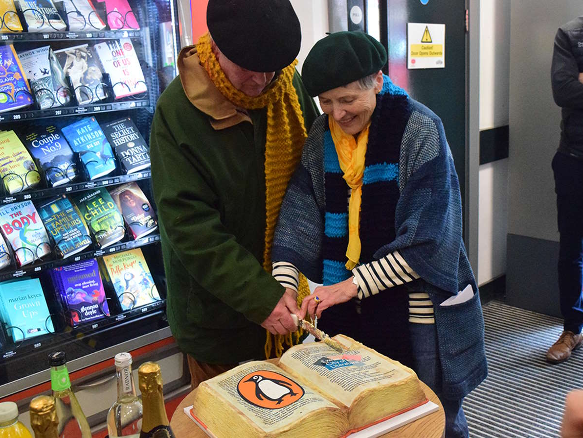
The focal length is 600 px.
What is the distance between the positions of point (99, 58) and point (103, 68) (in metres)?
0.05

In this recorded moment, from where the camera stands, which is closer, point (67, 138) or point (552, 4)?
point (67, 138)

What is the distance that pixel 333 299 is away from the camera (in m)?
1.64

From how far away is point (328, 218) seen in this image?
1765 mm

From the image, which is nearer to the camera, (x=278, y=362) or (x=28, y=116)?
(x=278, y=362)

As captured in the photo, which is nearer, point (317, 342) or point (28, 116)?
point (317, 342)

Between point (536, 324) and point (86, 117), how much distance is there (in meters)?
3.00

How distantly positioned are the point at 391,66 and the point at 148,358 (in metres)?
1.97

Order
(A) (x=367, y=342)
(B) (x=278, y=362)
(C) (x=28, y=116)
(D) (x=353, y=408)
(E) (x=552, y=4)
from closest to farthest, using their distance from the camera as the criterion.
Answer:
(D) (x=353, y=408), (B) (x=278, y=362), (A) (x=367, y=342), (C) (x=28, y=116), (E) (x=552, y=4)

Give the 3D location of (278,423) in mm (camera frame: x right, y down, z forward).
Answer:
(-24, 382, 1132)

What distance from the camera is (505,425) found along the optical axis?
9.24 ft

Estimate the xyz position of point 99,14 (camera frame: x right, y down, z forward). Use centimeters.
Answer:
(-77, -82, 242)

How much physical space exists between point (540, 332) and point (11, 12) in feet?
11.0

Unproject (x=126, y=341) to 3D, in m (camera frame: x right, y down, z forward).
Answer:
(-0.67, 0.49, 2.45)

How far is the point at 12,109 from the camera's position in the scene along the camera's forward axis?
2.28 metres

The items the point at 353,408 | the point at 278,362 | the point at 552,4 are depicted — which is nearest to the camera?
the point at 353,408

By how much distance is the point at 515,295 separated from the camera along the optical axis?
4.14 m

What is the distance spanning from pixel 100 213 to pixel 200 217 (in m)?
1.04

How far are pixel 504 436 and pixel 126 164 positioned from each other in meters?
2.07

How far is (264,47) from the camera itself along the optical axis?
1542 millimetres

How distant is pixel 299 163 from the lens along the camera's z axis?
1852 mm

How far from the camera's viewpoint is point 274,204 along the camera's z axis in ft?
6.00

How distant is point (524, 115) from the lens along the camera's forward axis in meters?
3.85
